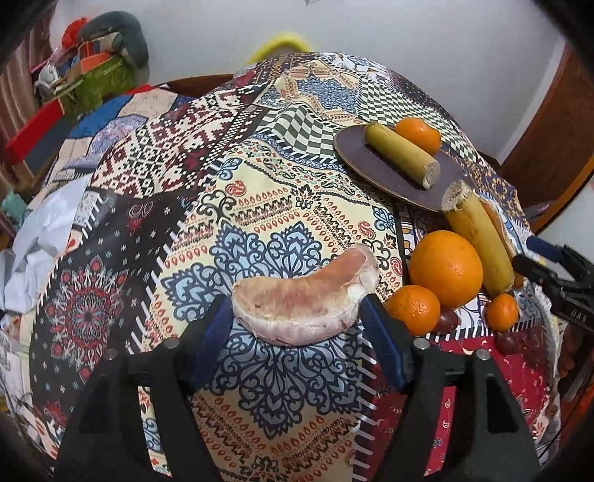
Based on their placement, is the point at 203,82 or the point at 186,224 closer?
the point at 186,224

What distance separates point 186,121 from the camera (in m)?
0.222

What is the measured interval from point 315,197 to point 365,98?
0.328 m

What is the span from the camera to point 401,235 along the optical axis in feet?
0.604

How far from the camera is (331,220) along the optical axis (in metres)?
0.175

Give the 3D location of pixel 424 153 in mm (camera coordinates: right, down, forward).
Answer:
(137, -92, 208)

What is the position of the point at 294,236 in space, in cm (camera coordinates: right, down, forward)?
(-0.3, -0.2, 16.2)

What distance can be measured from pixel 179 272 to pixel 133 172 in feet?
0.525

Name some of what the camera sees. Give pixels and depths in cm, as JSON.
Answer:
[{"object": "orange", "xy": [418, 134], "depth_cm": 23.4}, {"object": "pomelo segment", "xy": [303, 297], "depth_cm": 12.3}, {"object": "patterned tablecloth", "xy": [260, 208], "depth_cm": 16.7}, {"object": "dark round plate", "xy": [394, 174], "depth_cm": 23.0}, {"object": "banana", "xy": [479, 241], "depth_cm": 14.2}]

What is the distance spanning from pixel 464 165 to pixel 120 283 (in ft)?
1.548

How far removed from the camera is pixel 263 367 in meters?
0.106

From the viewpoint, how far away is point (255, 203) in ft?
0.544

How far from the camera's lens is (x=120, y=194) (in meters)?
0.182

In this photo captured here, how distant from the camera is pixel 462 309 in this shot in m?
0.147

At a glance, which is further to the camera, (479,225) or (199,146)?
(199,146)

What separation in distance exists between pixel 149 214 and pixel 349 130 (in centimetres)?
24.7

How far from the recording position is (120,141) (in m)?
0.199

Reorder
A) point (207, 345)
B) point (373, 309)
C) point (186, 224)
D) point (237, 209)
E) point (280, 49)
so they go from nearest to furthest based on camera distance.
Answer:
point (207, 345) < point (373, 309) < point (186, 224) < point (237, 209) < point (280, 49)
